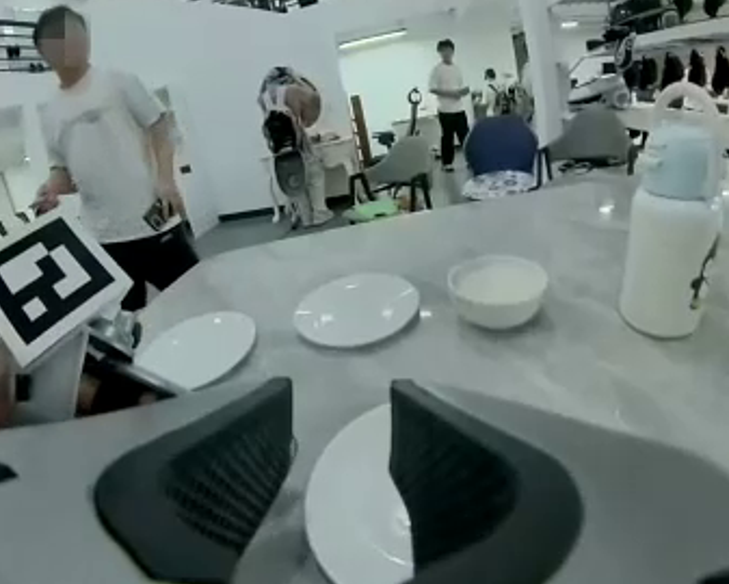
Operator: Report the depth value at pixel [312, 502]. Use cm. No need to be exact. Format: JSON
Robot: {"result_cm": 20}
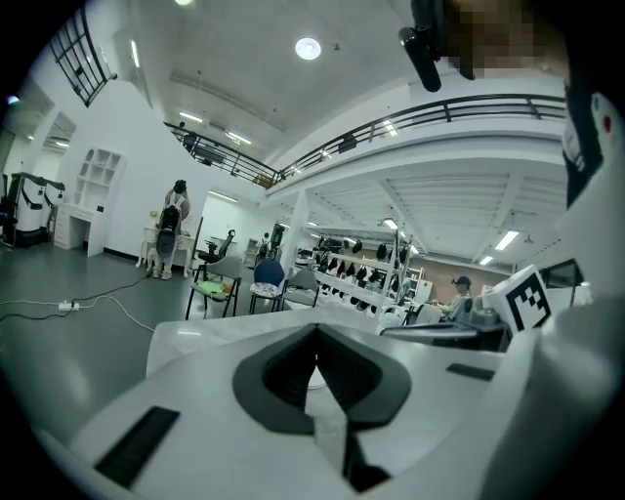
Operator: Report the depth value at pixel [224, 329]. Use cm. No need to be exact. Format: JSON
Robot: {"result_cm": 43}
